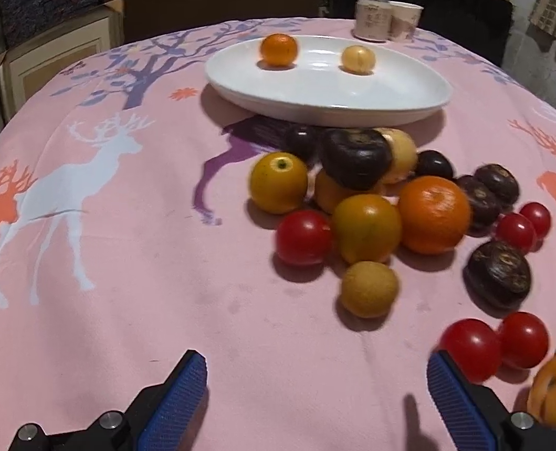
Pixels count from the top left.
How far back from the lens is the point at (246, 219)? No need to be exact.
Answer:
20cm
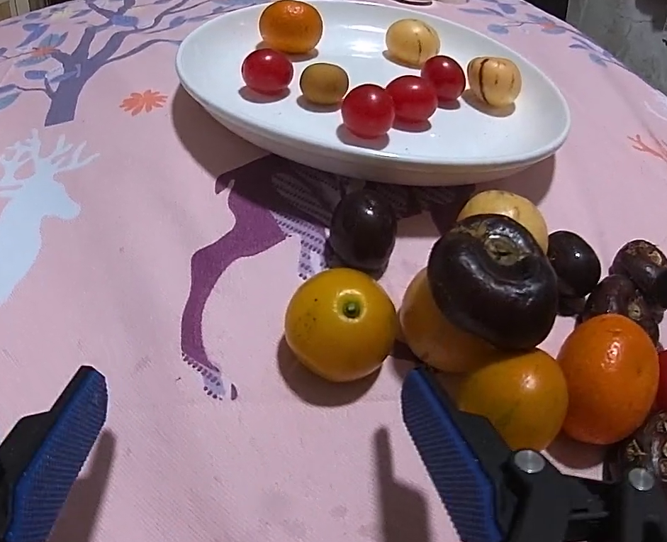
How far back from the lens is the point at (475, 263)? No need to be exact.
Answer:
12cm
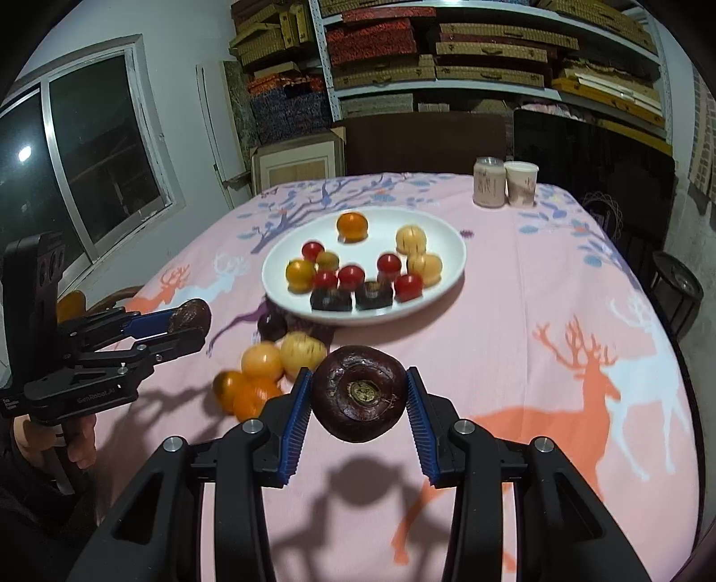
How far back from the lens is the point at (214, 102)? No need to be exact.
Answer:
114cm
